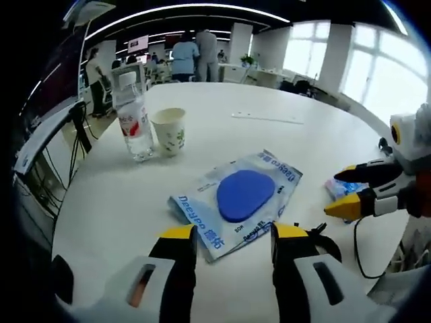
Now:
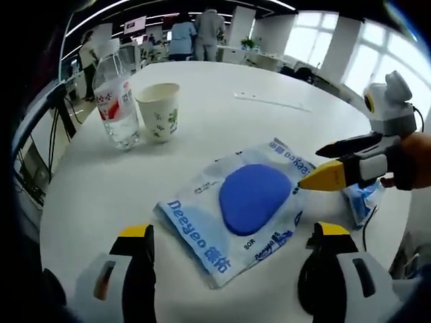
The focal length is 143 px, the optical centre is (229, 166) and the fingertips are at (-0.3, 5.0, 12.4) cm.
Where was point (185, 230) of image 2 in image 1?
[190, 216]
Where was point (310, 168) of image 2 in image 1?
[293, 172]
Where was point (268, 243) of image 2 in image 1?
[254, 228]
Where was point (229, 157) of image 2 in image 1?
[225, 165]
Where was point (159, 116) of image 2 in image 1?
[170, 134]
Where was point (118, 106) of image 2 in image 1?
[138, 126]
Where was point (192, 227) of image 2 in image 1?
[195, 215]
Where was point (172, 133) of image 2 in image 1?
[180, 148]
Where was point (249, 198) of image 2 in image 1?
[239, 195]
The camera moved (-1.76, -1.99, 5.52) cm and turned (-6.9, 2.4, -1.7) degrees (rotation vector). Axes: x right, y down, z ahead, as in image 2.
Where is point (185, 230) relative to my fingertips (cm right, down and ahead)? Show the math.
Match in image 1: (190, 216)
Lens distortion: too large to triangulate
Depth ≈ 12.3 cm
Right of the camera ≈ -4.2 cm
Down from the camera ≈ 6.2 cm
From the fingertips = (right, down, depth) - fingertips = (-4.2, 6.2, 12.3) - (-0.3, 5.0, 12.4) = (-3.9, 1.2, -0.1) cm
Would closing now pinch that exact spot? maybe
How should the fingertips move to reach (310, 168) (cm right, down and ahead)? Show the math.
Match in image 1: (293, 172)
Lens distortion: too large to triangulate
Depth ≈ 20.7 cm
Right of the camera ≈ 13.2 cm
Down from the camera ≈ 0.4 cm
From the fingertips = (right, down, depth) - fingertips = (13.2, 0.4, 20.7) - (-0.3, 5.0, 12.4) = (13.5, -4.6, 8.3) cm
Would closing now pinch that exact spot? no
